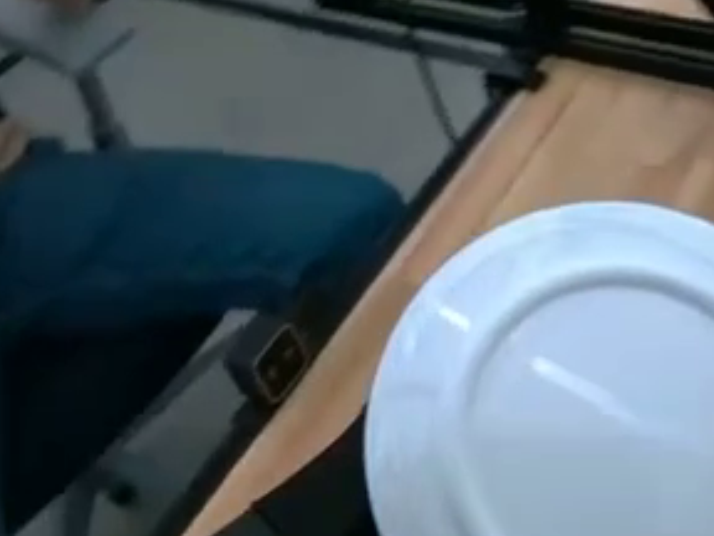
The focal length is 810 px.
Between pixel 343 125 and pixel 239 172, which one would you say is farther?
pixel 343 125

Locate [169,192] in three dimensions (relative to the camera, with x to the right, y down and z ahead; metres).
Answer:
(-0.170, -0.070, 0.805)

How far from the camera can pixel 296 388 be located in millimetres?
584

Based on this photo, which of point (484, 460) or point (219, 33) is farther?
point (219, 33)

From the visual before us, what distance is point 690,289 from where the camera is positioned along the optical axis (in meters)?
0.064

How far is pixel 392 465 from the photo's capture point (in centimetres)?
6.7

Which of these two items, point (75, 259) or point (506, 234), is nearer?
point (506, 234)

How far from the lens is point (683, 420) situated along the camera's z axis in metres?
0.062

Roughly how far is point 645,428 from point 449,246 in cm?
58.3

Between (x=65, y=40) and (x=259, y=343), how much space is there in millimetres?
502

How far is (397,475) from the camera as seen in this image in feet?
0.220

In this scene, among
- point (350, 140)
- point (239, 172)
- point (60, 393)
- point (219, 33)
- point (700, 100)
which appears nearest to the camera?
point (700, 100)

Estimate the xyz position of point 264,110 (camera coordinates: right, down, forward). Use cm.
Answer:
(-22.4, -40.0, 215.9)

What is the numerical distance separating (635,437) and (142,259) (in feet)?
2.500

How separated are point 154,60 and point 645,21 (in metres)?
1.898

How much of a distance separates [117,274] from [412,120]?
4.282 ft

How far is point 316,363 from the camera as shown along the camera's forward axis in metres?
0.596

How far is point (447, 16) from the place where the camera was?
84.2 cm

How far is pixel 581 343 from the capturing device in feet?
0.214

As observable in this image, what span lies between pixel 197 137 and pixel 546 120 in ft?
5.047

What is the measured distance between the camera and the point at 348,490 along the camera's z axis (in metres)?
0.080

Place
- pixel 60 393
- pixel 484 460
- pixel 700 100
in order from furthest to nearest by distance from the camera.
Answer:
pixel 60 393 > pixel 700 100 > pixel 484 460

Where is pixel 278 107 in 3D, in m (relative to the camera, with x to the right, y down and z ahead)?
(-0.187, -0.406, 2.153)
